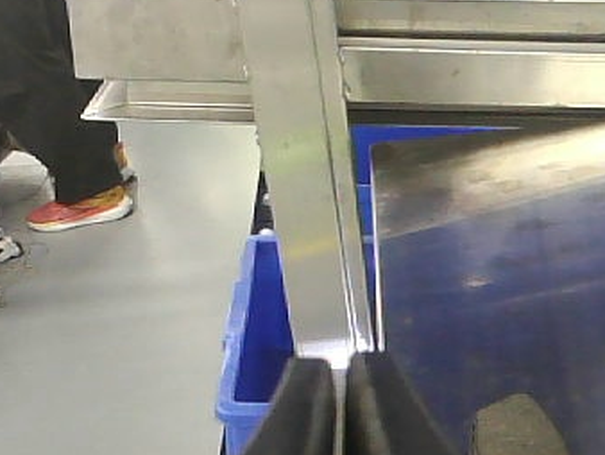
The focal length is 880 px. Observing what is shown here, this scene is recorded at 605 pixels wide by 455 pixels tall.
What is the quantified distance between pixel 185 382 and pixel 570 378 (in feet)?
5.02

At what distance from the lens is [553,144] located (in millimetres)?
592

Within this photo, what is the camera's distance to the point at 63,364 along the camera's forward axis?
1.97 metres

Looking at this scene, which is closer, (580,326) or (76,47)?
(580,326)

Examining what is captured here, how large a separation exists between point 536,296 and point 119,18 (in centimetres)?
37.1

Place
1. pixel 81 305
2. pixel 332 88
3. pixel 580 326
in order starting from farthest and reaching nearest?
pixel 81 305 → pixel 332 88 → pixel 580 326

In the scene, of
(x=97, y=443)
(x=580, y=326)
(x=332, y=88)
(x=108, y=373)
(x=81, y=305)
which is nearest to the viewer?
(x=580, y=326)

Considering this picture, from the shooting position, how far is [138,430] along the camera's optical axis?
172.7 cm

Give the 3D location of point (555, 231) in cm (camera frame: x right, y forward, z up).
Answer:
(14.2, 48.9, -0.3)

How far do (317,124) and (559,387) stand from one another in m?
0.30

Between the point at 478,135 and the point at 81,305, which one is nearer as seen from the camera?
the point at 478,135

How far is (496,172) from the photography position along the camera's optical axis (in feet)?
1.85

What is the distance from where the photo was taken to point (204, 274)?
7.322 ft

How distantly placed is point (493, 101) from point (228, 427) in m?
0.45

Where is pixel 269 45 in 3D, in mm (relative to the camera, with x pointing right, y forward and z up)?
(-23, 595, 123)

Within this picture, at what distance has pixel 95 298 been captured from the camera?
220.2cm

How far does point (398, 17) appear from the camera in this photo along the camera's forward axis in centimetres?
64.1

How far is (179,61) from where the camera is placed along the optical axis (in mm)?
652

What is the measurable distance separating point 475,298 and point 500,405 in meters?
0.10

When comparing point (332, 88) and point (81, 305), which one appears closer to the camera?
point (332, 88)

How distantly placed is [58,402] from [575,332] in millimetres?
1609

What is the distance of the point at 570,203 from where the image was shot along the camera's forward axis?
518 mm

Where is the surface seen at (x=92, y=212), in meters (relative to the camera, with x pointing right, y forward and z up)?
(-0.635, 2.699, 0.046)
